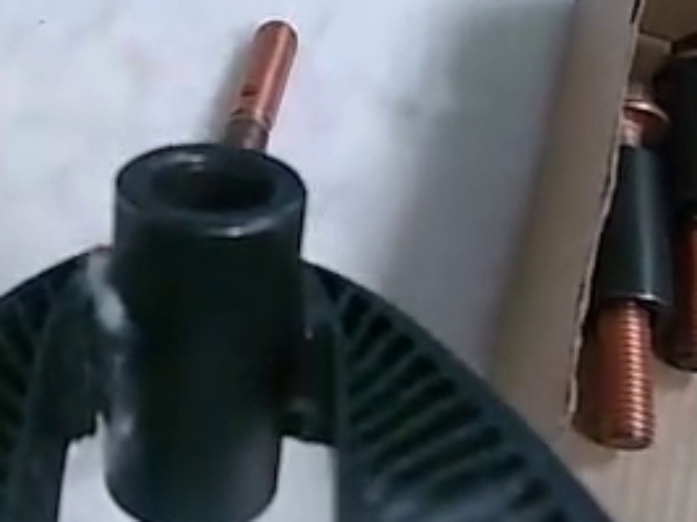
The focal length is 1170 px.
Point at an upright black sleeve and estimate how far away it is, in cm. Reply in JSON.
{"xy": [204, 267], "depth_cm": 11.0}
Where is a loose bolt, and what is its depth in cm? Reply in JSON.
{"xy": [264, 79], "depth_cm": 24.1}
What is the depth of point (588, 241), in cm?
18.9
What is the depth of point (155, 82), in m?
0.246
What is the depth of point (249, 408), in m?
0.118
